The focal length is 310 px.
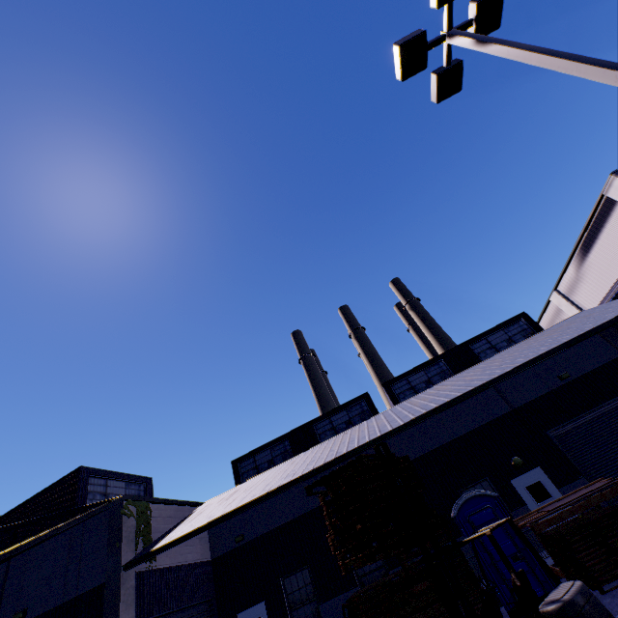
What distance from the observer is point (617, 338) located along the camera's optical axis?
15680 mm

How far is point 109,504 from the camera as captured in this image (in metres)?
12.4

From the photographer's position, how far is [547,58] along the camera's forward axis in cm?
494

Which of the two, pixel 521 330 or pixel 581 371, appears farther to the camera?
pixel 521 330

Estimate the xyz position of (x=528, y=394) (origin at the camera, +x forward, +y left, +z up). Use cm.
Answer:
(1576, -1120, -436)

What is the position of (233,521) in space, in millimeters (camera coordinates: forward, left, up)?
(16969, 4163, -11693)

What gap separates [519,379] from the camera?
16.2 m

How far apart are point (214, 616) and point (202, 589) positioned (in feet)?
4.28

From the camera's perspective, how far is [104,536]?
12.6 meters

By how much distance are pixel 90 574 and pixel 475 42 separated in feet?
66.7

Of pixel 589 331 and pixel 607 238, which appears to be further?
pixel 607 238

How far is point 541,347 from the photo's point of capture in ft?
40.9

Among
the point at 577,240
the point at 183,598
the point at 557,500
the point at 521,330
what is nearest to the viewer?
the point at 557,500

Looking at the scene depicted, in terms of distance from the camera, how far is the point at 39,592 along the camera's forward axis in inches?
482

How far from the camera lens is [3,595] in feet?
41.5

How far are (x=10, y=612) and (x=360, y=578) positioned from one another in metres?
14.3

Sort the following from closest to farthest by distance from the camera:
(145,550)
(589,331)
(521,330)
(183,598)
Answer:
1. (589,331)
2. (145,550)
3. (183,598)
4. (521,330)

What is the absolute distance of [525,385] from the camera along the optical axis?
1602cm

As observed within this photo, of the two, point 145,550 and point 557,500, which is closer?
point 557,500

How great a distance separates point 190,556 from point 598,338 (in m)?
23.4

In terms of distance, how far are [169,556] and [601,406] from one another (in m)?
21.1

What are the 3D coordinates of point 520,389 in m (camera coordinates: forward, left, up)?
(15.99, -10.97, -4.17)

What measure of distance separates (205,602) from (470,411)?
16.2 meters
